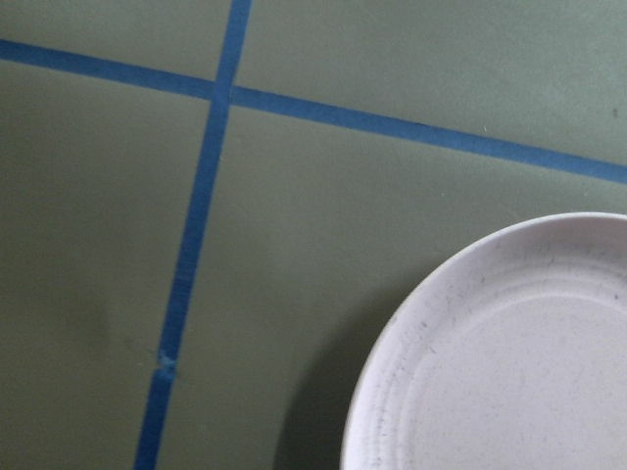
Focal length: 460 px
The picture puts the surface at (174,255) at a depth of 22.1 cm.
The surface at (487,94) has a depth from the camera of 24.1 cm.
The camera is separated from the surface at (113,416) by 21.3 cm.
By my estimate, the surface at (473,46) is 24.2 cm from the camera.
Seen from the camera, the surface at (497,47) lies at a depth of 24.3 cm.
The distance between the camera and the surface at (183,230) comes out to 22.2 cm.
